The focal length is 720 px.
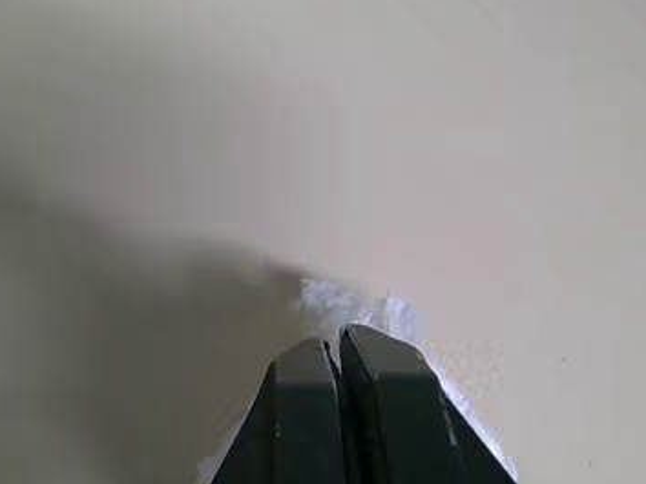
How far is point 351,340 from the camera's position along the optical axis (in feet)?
0.288

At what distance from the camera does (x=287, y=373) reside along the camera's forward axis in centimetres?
7.6

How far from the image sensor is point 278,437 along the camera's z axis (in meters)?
0.066

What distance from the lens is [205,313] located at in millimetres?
126

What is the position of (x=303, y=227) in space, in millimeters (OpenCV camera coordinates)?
(-4, -3, 141)

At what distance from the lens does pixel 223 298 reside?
5.08 inches

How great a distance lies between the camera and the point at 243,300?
0.130 meters

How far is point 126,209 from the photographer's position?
0.128m

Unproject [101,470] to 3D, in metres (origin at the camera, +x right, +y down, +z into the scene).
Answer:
(-0.035, 0.036, 0.108)

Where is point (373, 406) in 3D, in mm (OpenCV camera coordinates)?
(5, 16, 70)

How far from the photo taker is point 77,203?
0.124 metres

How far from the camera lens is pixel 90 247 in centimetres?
12.2
